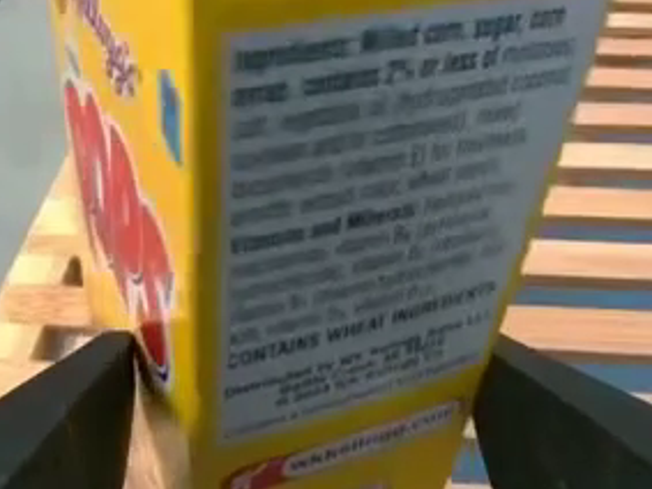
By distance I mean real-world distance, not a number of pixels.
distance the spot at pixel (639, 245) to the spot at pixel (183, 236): 0.186 meters
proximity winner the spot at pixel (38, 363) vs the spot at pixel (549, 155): the spot at pixel (549, 155)
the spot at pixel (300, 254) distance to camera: 0.075 meters
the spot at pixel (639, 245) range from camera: 0.225 meters
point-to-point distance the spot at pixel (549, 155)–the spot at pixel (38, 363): 0.143 meters
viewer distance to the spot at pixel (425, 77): 0.067 meters
